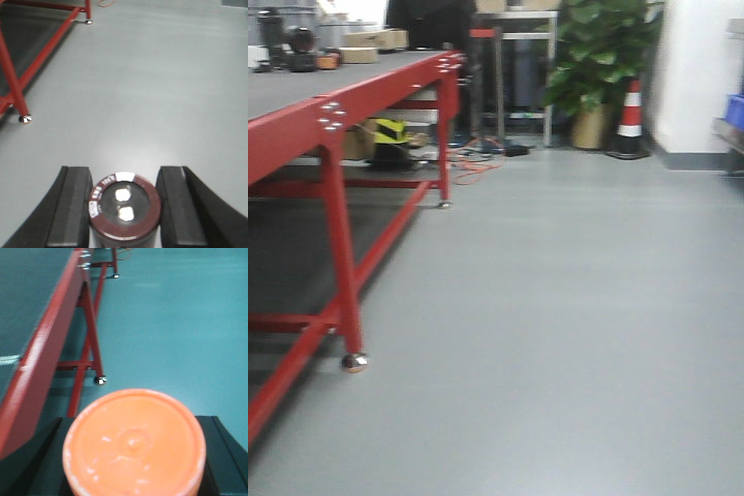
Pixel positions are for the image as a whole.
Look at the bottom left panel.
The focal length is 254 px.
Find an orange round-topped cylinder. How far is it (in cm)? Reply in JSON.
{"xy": [134, 446], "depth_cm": 8.8}
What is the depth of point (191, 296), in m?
2.26
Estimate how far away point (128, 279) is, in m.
2.59
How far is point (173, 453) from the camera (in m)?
0.09
